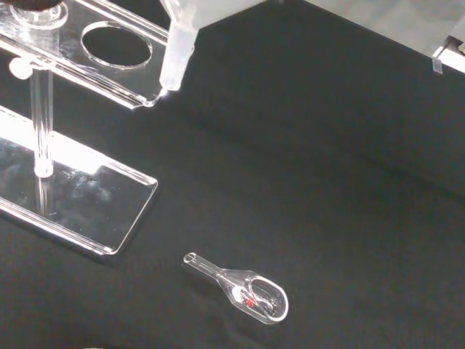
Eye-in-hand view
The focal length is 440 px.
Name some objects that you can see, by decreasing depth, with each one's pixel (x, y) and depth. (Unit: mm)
1. clear acrylic rack: [51, 182], 427 mm
2. clear glass tube: [41, 81], 334 mm

